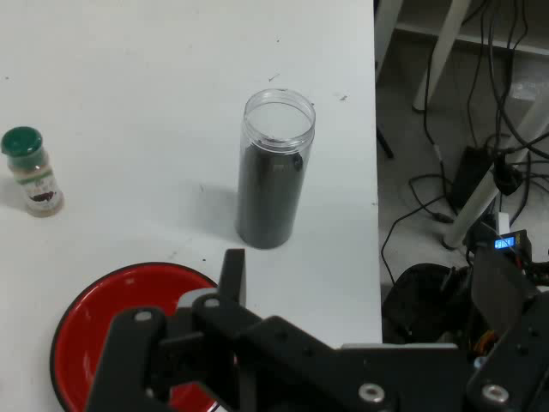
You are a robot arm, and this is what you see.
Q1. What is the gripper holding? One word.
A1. Nothing

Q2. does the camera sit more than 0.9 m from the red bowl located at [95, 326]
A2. no

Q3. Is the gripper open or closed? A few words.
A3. It looks open.

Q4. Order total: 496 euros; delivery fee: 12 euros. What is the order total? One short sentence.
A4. The order total is 496 euros.

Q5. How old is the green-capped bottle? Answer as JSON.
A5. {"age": null, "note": "can't tell from the photo"}

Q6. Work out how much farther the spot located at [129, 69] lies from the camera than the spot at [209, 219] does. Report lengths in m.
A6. about 0.123 m

